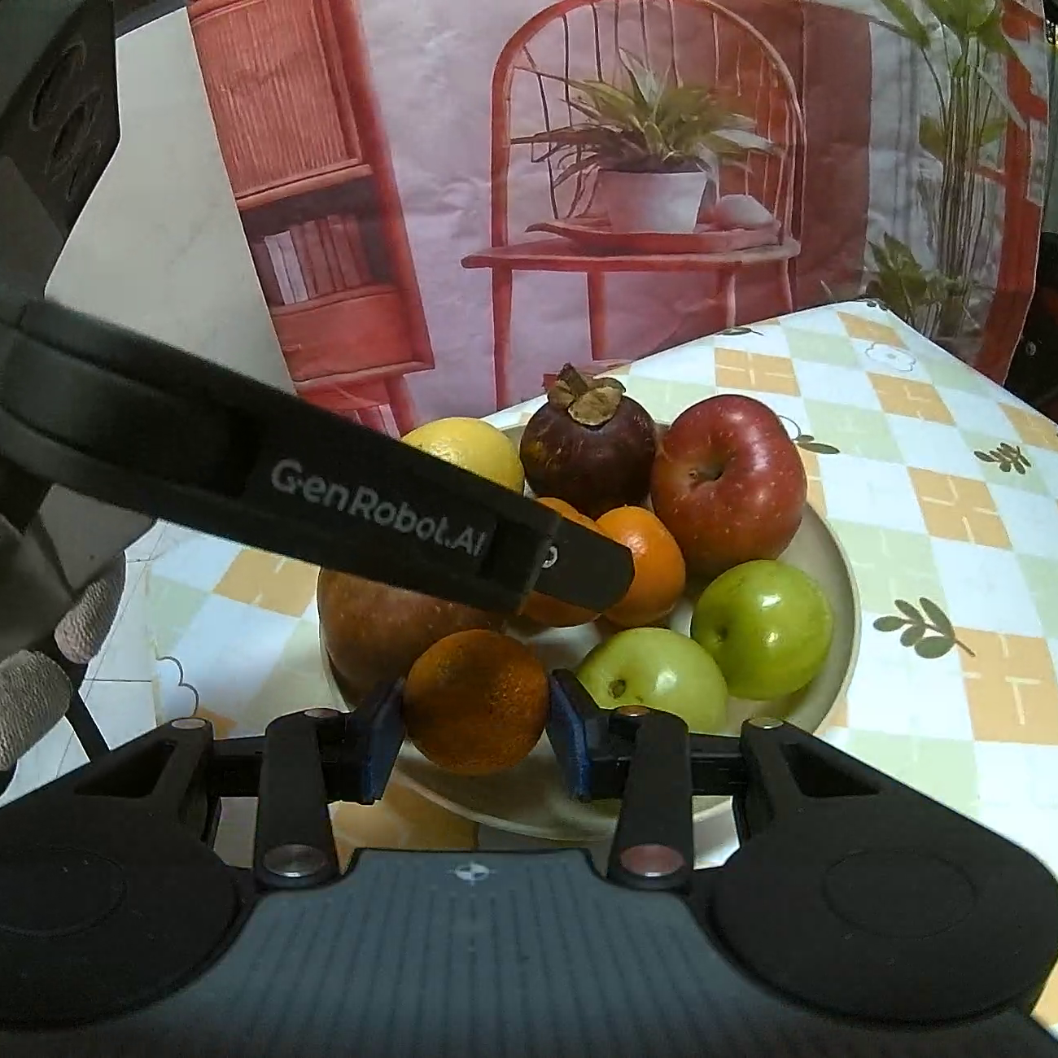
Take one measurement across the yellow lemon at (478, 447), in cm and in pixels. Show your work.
Actual size ≈ 3.9 cm
Endpoints: (425, 424), (521, 465)
Apparent size = sqrt((521 - 425)^2 + (465 - 424)^2) = 104 px
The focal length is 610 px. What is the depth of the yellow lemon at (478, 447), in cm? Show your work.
Depth = focal length * actual size / apparent size = 610 * 3.9 / 104 = 22.9 cm
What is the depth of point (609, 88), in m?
0.54
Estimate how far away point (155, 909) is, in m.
0.04
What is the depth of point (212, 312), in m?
1.00
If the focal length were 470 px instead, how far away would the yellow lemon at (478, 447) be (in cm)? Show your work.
Depth = focal length * actual size / apparent size = 470 * 3.9 / 104 = 17.6 cm
